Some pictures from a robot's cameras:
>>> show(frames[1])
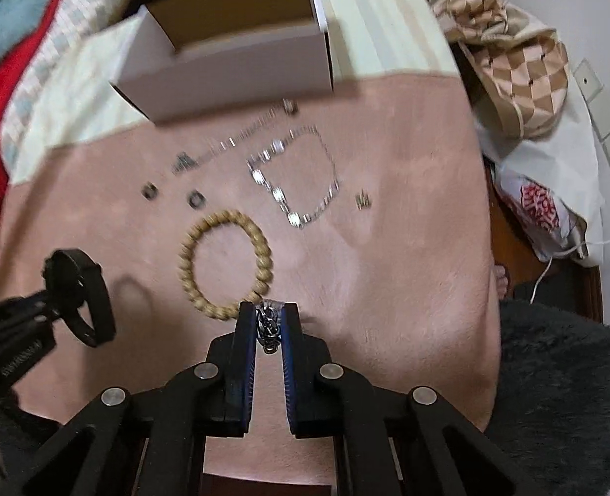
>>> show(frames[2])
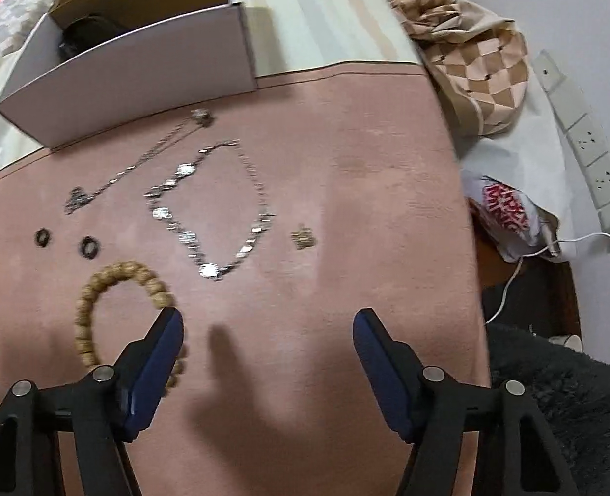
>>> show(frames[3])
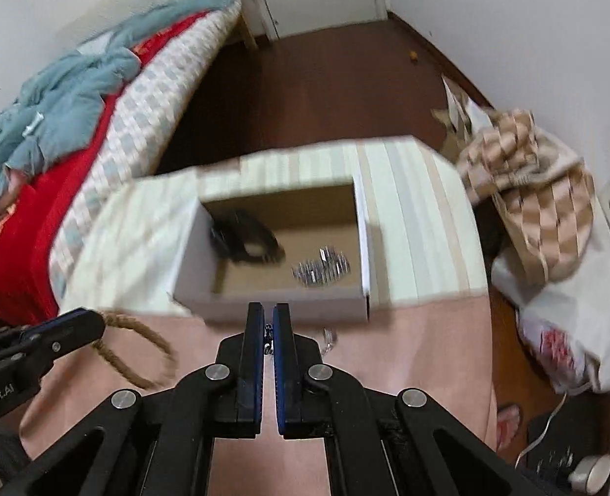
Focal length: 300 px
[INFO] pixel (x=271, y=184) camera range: 0.402 metres
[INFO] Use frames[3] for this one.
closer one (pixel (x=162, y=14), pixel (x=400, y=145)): pixel (x=400, y=145)
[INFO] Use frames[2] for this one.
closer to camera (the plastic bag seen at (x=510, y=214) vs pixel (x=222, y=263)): pixel (x=222, y=263)
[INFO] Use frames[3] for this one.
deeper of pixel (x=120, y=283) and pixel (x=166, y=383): pixel (x=120, y=283)
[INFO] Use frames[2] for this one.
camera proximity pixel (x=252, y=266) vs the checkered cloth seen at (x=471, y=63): pixel (x=252, y=266)
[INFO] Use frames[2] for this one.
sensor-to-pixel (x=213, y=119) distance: 0.172 metres
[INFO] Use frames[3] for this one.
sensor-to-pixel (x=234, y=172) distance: 0.432 metres
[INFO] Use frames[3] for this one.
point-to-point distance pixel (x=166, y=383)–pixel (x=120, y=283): 0.169 metres
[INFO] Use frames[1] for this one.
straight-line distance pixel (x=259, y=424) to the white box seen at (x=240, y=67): 0.263 metres
